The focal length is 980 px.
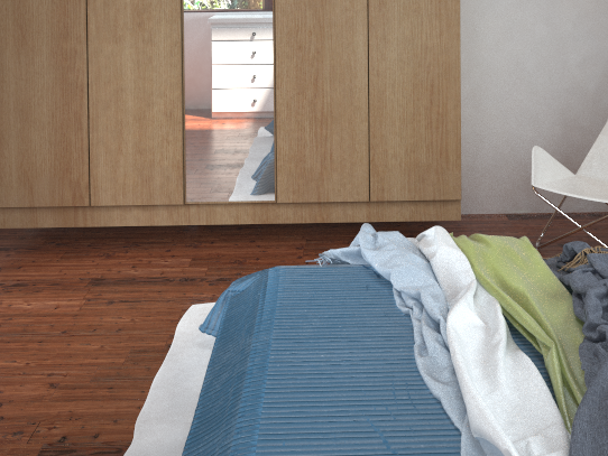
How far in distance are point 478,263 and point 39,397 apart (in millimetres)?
1454

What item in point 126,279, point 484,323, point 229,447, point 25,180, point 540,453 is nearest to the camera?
point 540,453

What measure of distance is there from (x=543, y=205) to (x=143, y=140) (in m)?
2.18

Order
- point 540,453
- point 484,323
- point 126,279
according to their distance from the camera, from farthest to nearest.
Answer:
1. point 126,279
2. point 484,323
3. point 540,453

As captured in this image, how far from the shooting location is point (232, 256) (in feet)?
15.6

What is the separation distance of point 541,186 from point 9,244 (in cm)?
258

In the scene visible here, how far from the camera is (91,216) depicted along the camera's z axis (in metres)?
4.83

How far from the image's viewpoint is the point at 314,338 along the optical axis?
115 inches

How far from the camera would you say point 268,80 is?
15.2ft

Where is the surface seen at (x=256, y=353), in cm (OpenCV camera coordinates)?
(-13, 33, 286)

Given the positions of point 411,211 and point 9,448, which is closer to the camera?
point 9,448

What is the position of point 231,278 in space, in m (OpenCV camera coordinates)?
(-0.31, 0.21, 4.44)

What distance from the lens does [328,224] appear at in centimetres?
524

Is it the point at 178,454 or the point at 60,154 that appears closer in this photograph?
the point at 178,454

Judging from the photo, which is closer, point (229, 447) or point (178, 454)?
point (229, 447)

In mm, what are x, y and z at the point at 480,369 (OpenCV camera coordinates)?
(447, 346, 2603)

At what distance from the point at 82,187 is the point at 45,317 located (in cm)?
89

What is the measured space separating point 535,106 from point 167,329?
7.91ft

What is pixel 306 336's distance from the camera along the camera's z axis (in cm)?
295

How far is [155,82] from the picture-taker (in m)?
4.63

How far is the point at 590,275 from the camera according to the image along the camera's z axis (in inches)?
117

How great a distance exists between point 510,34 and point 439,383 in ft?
9.88

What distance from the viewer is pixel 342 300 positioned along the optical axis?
3.23 metres
